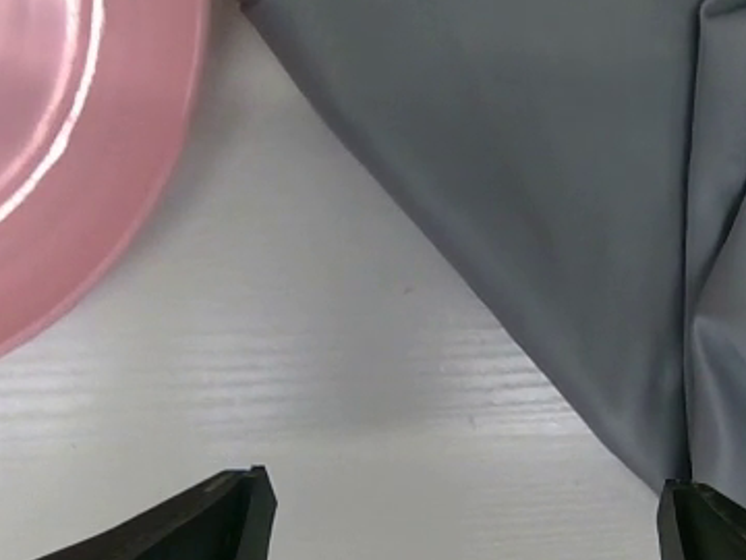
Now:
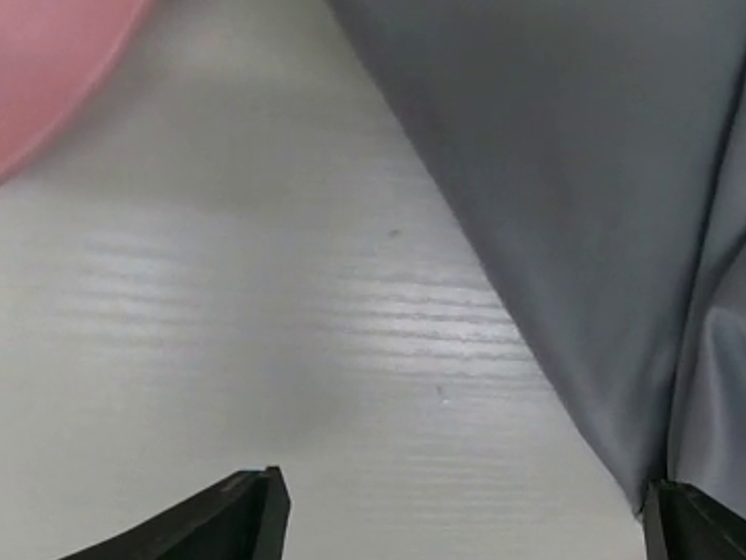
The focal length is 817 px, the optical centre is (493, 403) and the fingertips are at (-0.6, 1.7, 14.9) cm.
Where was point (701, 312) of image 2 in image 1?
[690, 323]
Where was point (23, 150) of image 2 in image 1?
[105, 263]
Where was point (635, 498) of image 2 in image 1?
[669, 502]
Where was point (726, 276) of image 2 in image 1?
[704, 288]
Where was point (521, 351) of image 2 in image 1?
[537, 377]
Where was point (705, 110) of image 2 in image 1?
[661, 149]
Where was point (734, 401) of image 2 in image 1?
[731, 399]
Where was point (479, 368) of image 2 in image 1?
[503, 397]
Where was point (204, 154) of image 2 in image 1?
[247, 246]
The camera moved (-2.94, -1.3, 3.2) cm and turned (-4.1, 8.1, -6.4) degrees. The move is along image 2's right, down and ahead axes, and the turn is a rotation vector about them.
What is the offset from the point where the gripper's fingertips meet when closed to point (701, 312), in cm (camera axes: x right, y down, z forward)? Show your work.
In image 1: (690, 323)
Lens distortion: small
Without the rotation = (690, 323) rotated by (4.1, -8.1, 6.4) degrees = (583, 282)
Disparity in x = 583 - 701 = -118 px
Pixels from centre = 583 - 493 = 90 px
Depth = (focal length · move right - pixels from centre · move ahead) / disparity = (817 · (-2.94) - 90 · 3.2) / (-118) = (-2401.98 - 288) / (-118) = -2689.98 / (-118) = 22.8 cm
Right of the camera = (x - centre x) · depth / focal length = (701 - 493) · 22.8 / 817 = 5.8 cm
Down from the camera = (y - centre y) · depth / focal length = (312 - 403) · 22.8 / 817 = -2.5 cm
Offset = (right, down, depth) - fingertips = (5.8, -2.5, 22.8) - (-0.6, 1.7, 14.9) = (6.4, -4.2, 7.9) cm
Between the fingers? no
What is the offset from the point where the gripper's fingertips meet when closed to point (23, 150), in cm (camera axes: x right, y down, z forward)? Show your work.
In image 1: (105, 263)
Lens distortion: small
Without the rotation = (105, 263) rotated by (4.1, -8.1, 6.4) degrees = (-32, 134)
Disparity in x = -32 - 23 = -55 px
Pixels from centre = -32 - 493 = -525 px
Depth = (focal length · move right - pixels from centre · move ahead) / disparity = (817 · (-2.94) - (-525) · 3.2) / (-55) = (-2401.98 - (-1680)) / (-55) = -721.98 / (-55) = 13.1 cm
Right of the camera = (x - centre x) · depth / focal length = (23 - 493) · 13.1 / 817 = -7.5 cm
Down from the camera = (y - centre y) · depth / focal length = (150 - 403) · 13.1 / 817 = -4.1 cm
Offset = (right, down, depth) - fingertips = (-7.5, -4.1, 13.1) - (-0.6, 1.7, 14.9) = (-6.9, -5.8, -1.8) cm
Between the fingers? no
